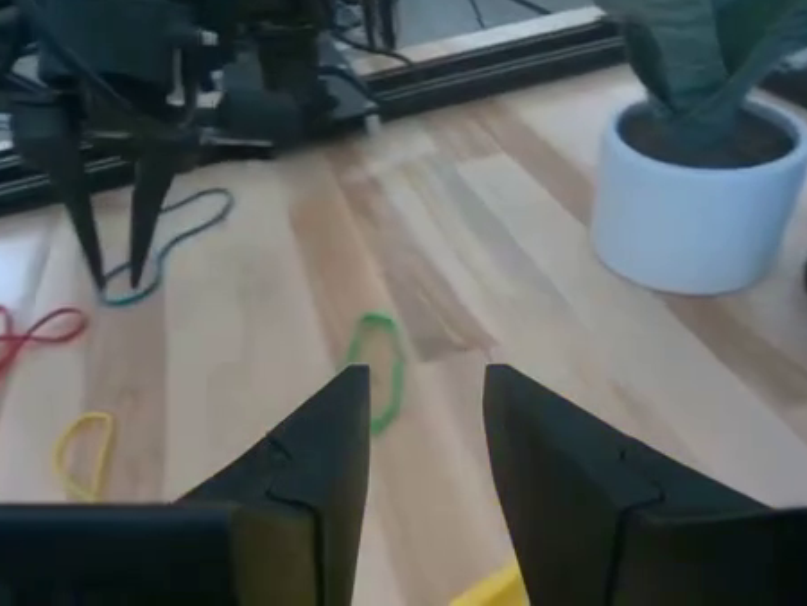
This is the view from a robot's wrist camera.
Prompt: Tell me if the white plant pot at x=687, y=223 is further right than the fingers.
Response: yes

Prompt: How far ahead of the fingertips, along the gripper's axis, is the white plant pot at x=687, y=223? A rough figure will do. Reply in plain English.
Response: Ignoring sideways offset, the white plant pot at x=687, y=223 is ahead of the fingertips along the gripper's pointing direction by 7 inches.

